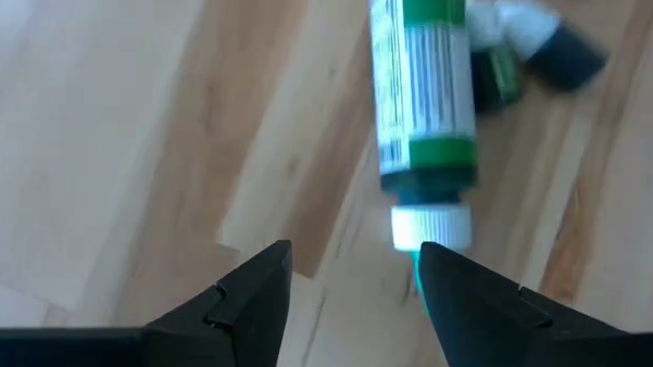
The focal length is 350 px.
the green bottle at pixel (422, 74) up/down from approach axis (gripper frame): up by 5.4cm
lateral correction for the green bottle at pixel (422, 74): right by 2.2cm
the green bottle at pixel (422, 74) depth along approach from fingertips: 3.3cm
